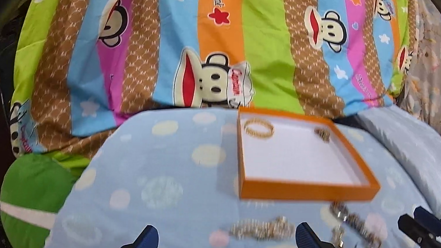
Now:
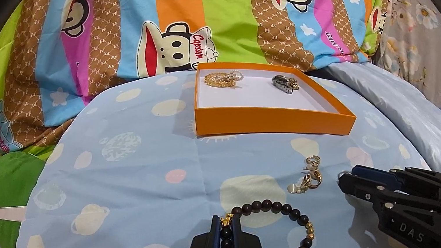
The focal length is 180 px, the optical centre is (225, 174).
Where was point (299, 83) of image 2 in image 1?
[331, 137]
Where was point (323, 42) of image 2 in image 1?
[353, 86]
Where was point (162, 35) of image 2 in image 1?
[202, 65]
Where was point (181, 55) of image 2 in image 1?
[219, 90]
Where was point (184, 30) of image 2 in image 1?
[223, 62]
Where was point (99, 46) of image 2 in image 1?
[135, 62]
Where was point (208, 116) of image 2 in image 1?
[254, 186]
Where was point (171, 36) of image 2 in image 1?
[210, 68]
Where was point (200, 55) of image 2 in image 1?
[237, 92]
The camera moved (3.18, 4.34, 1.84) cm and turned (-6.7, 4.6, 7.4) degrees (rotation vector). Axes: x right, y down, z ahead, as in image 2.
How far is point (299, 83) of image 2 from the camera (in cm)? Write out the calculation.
Match in image 1: (331, 137)
Lens distortion: too large to triangulate
Estimated depth ≈ 31.3 cm
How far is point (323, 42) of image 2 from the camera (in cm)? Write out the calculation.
Match in image 1: (353, 86)
Lens distortion: too large to triangulate
Estimated depth ≈ 43.3 cm
